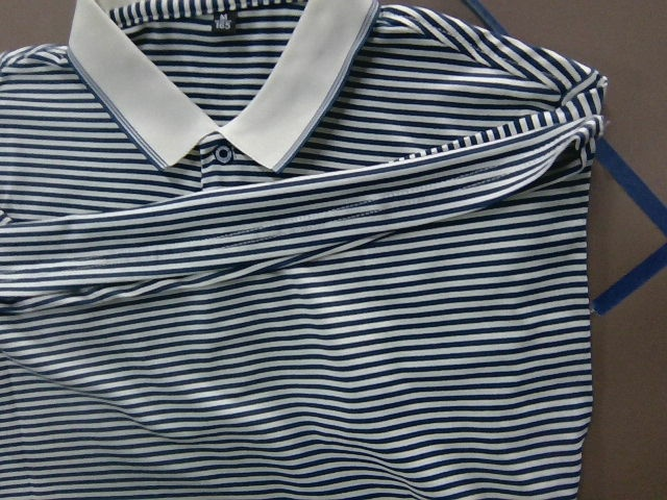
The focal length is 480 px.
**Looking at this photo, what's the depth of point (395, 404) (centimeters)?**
about 29.2 centimeters

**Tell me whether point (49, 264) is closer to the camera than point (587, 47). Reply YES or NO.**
NO

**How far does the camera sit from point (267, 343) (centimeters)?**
about 30.5 centimeters

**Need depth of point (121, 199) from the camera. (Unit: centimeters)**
about 30.9 centimeters

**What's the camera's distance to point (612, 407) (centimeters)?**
about 27.6 centimeters

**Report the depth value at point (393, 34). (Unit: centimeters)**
about 27.4 centimeters

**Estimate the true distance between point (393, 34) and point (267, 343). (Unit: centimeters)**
about 19.9 centimeters

